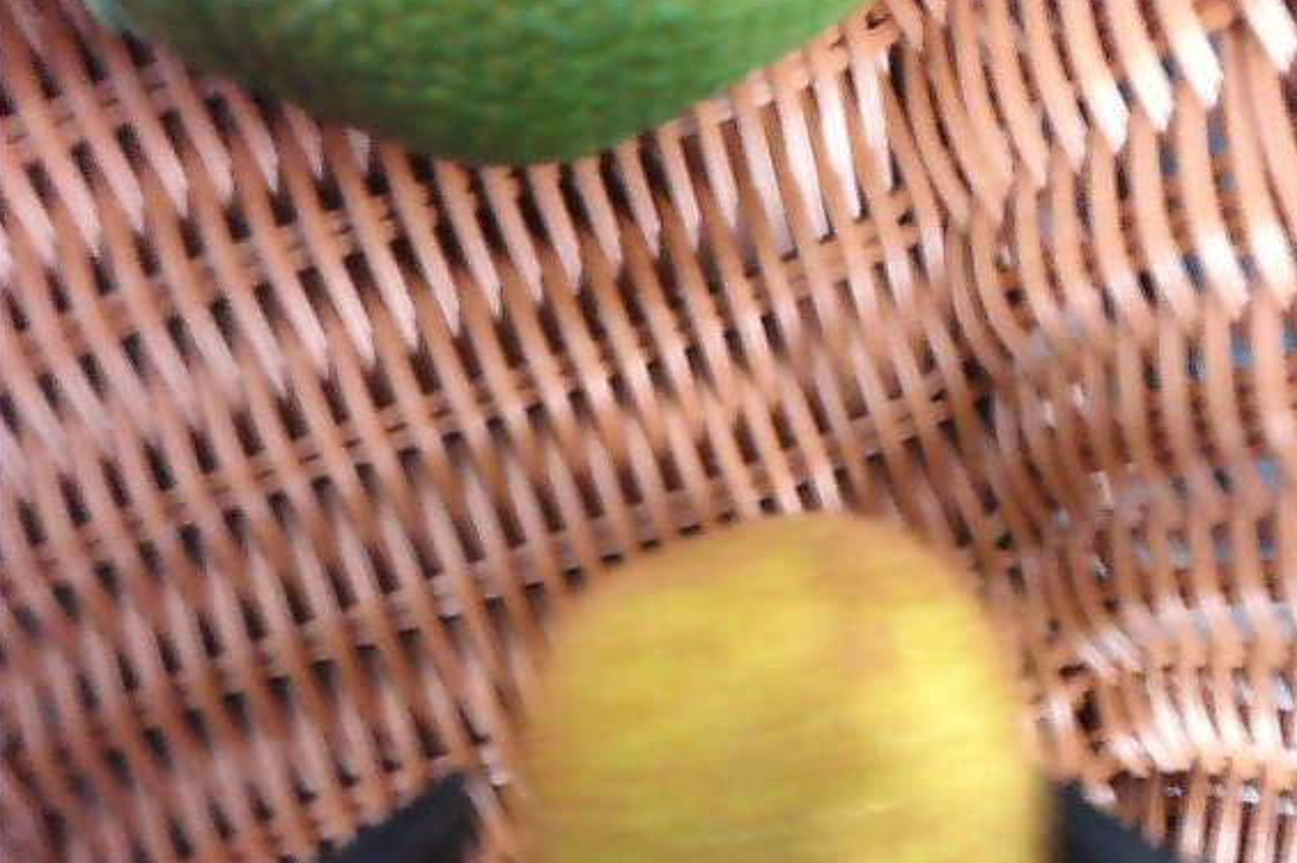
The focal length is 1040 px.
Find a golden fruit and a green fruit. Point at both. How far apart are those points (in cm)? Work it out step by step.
Golden fruit: at (786, 795), depth ≈ 9.1 cm
Green fruit: at (487, 56), depth ≈ 9.0 cm
Offset across the image ≈ 6.9 cm
Depth offset = 9.1 - 9.0 = 0.1 cm
Straight-line distance = sqrt(offset across the image^2 + depth offset^2) = sqrt(6.9^2 + 0.1^2) = 6.9 cm
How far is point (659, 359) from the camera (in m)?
0.134
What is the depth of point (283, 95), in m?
0.100
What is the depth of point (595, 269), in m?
0.131
